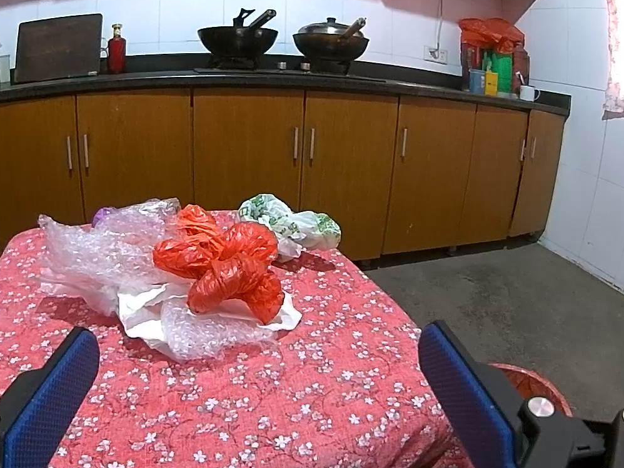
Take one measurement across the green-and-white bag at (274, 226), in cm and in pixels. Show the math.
True size: about 15.4 cm
Opposite edges: (238, 214), (335, 248)
Apparent size = sqrt((335 - 238)^2 + (248 - 214)^2) = 103 px
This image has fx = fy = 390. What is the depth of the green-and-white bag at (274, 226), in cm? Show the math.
Depth = focal length * true size / apparent size = 390 * 15.4 / 103 = 58.3 cm
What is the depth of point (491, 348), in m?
1.076
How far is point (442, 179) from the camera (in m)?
1.525
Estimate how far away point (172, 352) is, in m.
0.351
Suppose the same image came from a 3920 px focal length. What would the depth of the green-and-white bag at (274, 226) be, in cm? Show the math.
Depth = focal length * true size / apparent size = 3920 * 15.4 / 103 = 586.1 cm
